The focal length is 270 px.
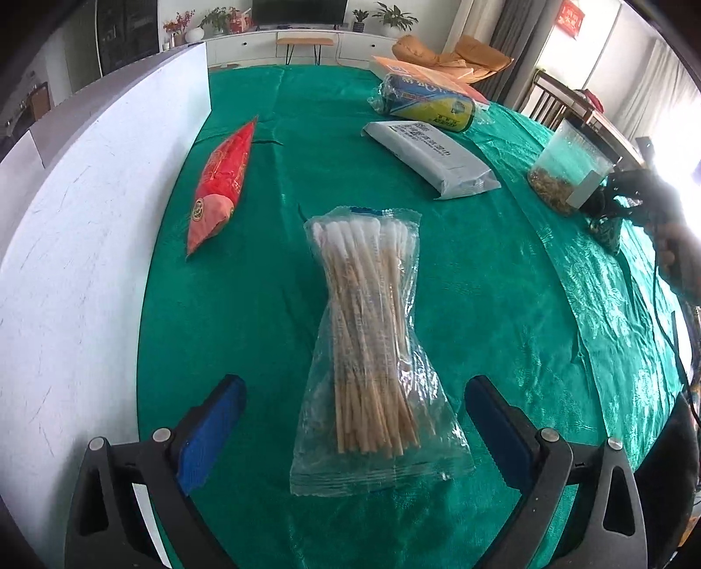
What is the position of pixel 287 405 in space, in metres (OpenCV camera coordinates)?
(-0.031, 0.048, 0.116)

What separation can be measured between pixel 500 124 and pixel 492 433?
51.2 cm

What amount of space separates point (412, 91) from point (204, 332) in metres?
0.305

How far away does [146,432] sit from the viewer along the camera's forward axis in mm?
93

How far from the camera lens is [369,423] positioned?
0.096 m

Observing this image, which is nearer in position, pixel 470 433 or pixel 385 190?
pixel 470 433

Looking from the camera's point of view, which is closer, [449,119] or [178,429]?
[178,429]

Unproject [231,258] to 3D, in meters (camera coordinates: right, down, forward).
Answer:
(-0.072, -0.025, 0.147)

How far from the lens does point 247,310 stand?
0.134m

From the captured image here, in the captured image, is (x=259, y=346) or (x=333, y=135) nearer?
(x=259, y=346)

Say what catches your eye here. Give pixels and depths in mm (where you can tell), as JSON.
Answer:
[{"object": "red snack bag", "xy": [224, 175], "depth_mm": 144}, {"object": "cloth", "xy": [606, 232]}, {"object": "white board", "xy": [88, 210]}]

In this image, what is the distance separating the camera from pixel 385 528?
9.3 centimetres

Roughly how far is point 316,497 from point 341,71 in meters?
0.563

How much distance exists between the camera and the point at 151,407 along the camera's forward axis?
10.0cm

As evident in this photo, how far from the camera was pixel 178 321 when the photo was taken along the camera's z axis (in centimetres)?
12.3

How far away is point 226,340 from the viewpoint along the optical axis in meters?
0.125

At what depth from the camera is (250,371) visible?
0.120m

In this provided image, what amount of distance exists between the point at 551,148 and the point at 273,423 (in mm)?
371
